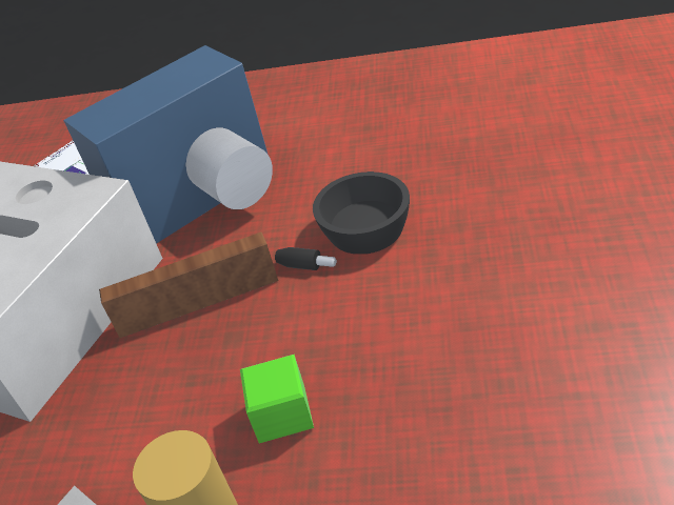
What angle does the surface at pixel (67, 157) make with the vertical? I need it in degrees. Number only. 90
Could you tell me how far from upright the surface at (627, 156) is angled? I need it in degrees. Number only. 90
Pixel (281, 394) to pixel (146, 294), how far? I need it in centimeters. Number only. 11.2
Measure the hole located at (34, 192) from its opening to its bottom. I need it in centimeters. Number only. 0.4
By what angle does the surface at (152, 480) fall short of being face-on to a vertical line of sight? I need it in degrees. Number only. 0
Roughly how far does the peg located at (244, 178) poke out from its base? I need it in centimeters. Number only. 3.4
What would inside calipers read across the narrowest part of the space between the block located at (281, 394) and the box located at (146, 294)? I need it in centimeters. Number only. 7.6
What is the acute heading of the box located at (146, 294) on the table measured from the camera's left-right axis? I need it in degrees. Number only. 19
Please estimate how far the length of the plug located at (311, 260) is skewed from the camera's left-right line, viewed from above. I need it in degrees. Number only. 19
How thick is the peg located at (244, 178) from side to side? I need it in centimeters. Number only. 4.0
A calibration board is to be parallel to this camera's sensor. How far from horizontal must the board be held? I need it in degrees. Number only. 49
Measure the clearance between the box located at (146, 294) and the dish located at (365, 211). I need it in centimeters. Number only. 3.2
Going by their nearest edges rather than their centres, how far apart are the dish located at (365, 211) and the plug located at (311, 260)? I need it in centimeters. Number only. 0.9
